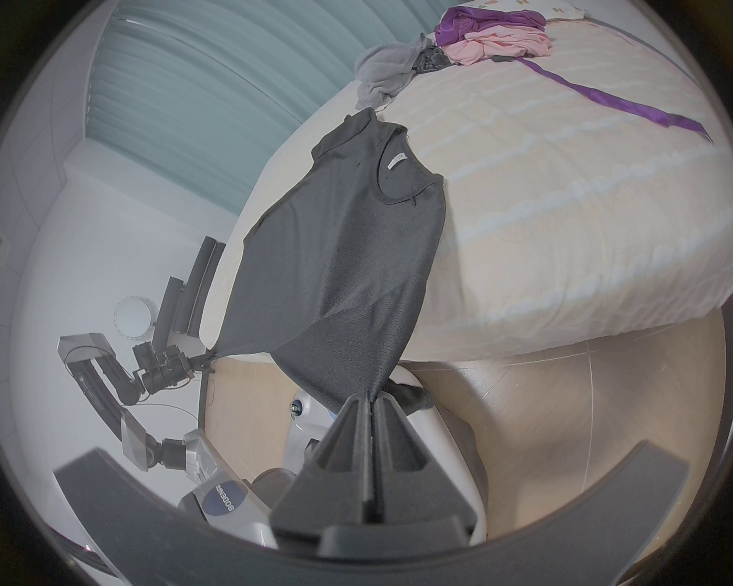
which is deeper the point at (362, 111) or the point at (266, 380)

The point at (266, 380)

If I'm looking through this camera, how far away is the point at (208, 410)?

68.5 inches

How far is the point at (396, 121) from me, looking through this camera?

11.6 inches

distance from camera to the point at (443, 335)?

7.2 inches

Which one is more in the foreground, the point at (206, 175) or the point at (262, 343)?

The point at (262, 343)

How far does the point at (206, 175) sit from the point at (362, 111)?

95.5 inches

